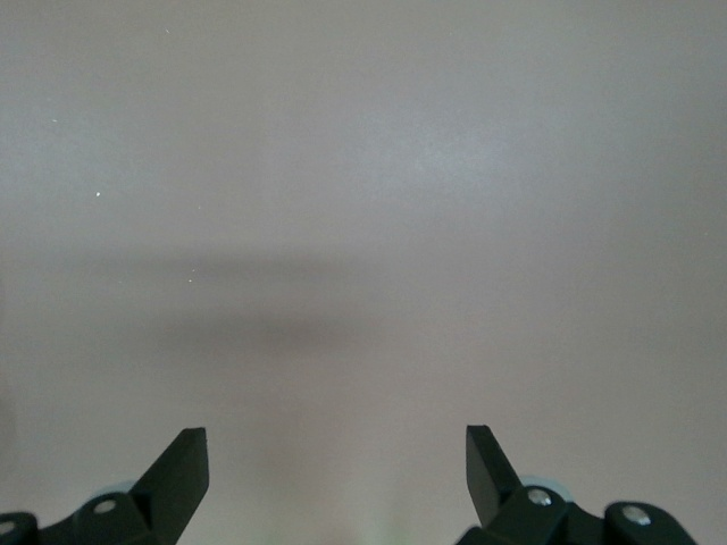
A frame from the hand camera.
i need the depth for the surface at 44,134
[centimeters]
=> 54.9 cm
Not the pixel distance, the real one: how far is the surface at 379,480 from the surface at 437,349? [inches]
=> 8.4 in
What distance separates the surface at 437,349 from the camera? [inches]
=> 23.4 in
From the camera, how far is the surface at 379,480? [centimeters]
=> 62.9 cm
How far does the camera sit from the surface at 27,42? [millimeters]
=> 532 mm
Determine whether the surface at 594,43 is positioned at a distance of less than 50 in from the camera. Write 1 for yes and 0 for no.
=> 1
